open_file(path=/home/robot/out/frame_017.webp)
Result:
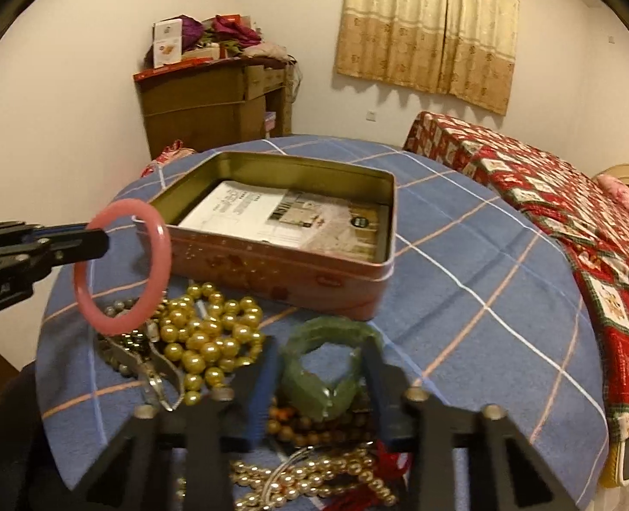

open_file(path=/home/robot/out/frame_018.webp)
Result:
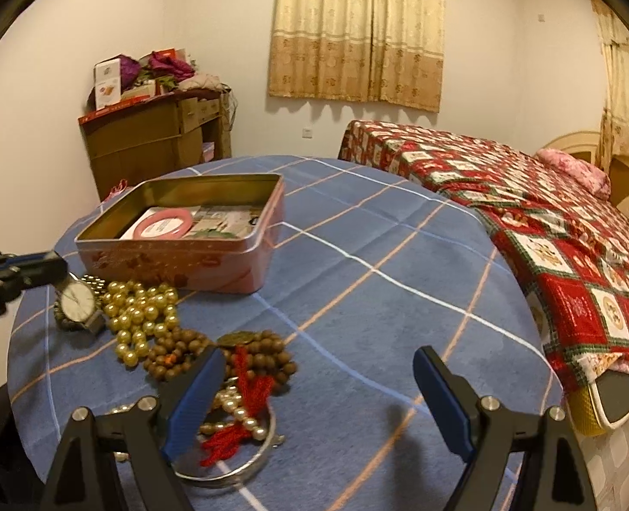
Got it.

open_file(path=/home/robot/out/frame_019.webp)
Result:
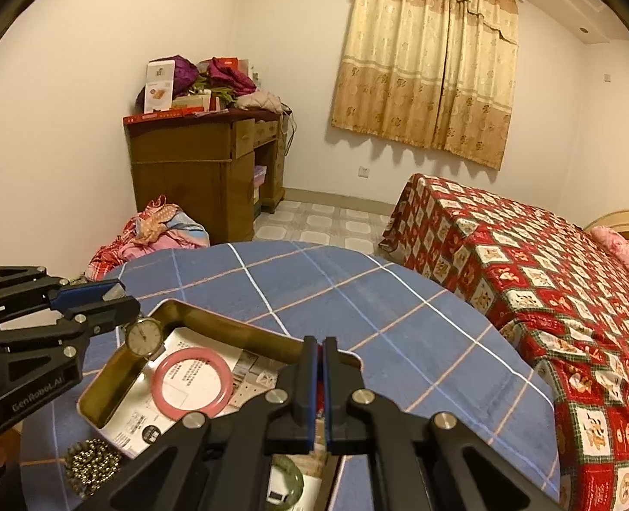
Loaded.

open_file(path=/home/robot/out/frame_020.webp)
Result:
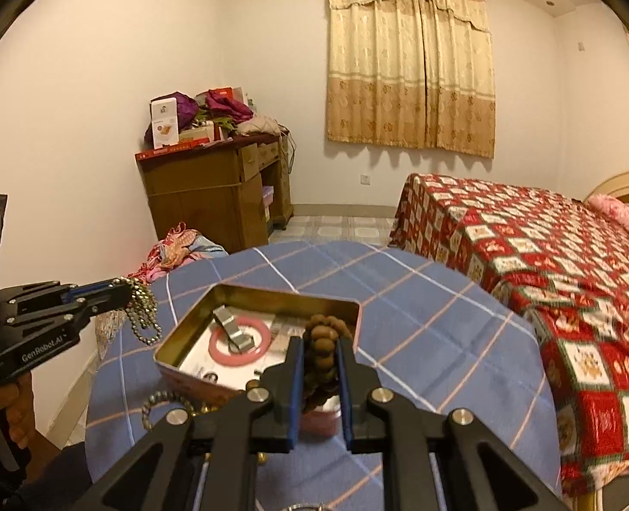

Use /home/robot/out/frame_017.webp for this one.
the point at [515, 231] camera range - 26.3 centimetres
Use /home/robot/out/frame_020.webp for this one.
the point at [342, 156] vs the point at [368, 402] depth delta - 213.4 centimetres
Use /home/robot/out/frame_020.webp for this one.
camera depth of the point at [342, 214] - 244.2 centimetres
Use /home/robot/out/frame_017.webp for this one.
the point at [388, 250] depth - 17.0 centimetres
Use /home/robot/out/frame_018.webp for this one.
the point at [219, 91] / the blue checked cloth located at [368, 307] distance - 187.7 centimetres
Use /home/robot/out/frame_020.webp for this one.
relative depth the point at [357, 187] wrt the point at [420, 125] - 43.9 centimetres
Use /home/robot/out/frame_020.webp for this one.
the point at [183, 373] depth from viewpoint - 20.9 centimetres
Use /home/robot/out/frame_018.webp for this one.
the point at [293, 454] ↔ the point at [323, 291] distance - 12.6 centimetres
